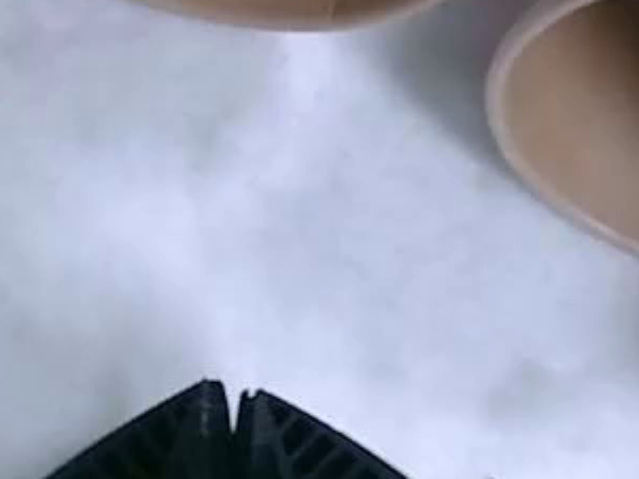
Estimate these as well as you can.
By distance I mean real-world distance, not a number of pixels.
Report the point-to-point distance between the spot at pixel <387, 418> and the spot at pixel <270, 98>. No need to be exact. 2 inches
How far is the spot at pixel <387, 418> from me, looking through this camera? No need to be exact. 6 inches
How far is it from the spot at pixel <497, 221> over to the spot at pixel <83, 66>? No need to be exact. 3 inches
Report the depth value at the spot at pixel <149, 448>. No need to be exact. 5 inches
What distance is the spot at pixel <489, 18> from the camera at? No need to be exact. 6 inches
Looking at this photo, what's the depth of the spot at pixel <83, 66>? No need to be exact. 5 inches
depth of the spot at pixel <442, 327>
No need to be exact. 6 inches
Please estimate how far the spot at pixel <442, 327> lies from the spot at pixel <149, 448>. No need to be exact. 2 inches
